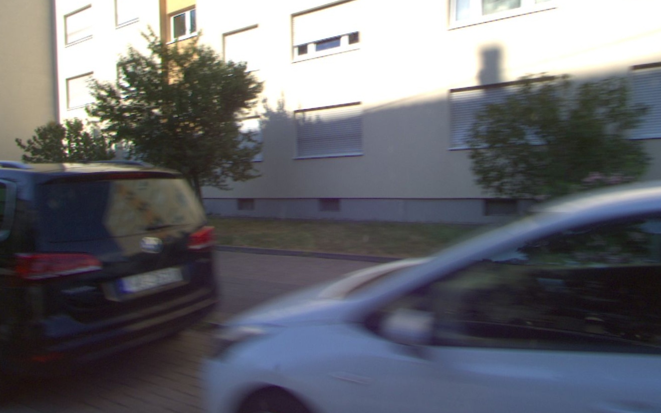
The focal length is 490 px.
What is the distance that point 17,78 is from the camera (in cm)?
2223

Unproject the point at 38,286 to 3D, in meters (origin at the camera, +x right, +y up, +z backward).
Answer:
(-1.90, -0.50, -3.30)

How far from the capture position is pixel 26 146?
1846 cm

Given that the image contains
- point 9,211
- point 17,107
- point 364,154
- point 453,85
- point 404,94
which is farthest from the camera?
point 17,107

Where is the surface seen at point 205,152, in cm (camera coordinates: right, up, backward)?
(-285, 121, -1140)

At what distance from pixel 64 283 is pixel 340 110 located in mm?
11008

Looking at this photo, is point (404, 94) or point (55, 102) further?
point (55, 102)

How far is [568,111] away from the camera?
9842 mm

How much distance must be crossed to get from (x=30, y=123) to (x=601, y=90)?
76.1 feet

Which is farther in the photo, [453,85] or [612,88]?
[453,85]

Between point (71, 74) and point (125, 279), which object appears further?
point (71, 74)

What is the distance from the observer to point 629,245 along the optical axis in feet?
5.35

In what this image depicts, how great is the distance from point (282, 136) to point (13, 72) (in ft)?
48.6

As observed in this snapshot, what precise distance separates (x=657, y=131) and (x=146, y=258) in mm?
9590

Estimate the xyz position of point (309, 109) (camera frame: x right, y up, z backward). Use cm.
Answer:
(-60, 276, -1443)

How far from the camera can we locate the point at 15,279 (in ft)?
10.9

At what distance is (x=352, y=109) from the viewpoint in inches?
533

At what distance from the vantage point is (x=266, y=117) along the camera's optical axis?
1534 cm

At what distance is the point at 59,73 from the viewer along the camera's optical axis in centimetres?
2332

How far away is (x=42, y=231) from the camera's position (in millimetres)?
3421

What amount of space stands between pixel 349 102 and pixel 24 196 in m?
10.6

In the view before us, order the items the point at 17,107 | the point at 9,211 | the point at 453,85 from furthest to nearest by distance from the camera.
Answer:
the point at 17,107 > the point at 453,85 > the point at 9,211

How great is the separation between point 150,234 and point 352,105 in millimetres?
10208
